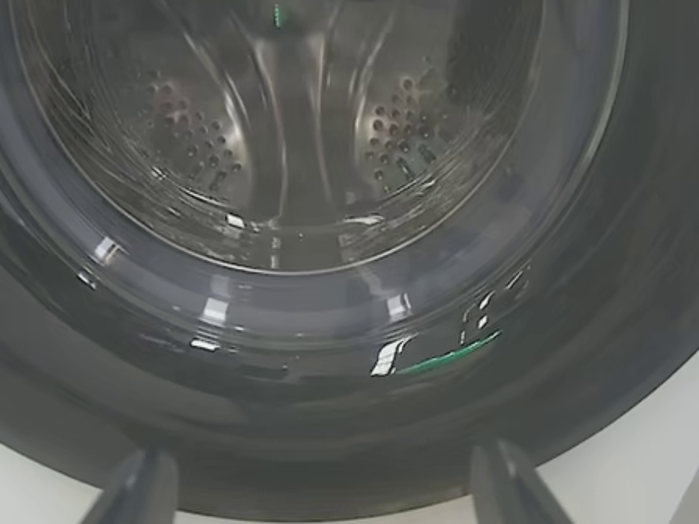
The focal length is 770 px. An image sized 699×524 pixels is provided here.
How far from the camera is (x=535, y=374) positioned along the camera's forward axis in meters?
0.410

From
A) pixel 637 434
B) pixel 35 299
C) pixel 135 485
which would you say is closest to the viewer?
pixel 135 485

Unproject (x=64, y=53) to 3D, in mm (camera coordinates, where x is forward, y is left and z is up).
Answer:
(393, 139, 100)

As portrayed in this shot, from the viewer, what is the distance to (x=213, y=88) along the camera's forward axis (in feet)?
1.369

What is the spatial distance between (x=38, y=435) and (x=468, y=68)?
0.299m

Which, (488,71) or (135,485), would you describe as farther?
(488,71)

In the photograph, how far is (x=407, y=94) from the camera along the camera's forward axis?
16.65 inches

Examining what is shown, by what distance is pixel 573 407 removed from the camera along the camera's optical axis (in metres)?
0.411

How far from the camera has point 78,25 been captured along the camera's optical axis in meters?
0.389

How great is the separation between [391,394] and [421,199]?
11.2 cm

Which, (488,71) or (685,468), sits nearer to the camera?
(488,71)

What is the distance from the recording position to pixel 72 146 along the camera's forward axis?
1.339 feet

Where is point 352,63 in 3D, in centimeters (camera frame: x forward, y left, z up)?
(41.6, -0.2, 10.1)

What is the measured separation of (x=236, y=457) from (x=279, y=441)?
0.025 meters

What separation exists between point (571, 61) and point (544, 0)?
1.24 inches

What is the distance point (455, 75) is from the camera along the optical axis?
41.6cm

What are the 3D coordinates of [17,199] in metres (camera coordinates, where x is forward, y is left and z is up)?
(0.394, 0.167, 0.031)

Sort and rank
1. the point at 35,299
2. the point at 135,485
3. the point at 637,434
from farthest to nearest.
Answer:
the point at 637,434 > the point at 35,299 > the point at 135,485

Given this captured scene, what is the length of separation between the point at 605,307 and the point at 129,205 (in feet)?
0.849

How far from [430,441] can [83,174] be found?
236 millimetres

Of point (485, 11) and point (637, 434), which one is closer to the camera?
point (485, 11)

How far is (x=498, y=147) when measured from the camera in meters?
0.428

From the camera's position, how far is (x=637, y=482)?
51.0cm
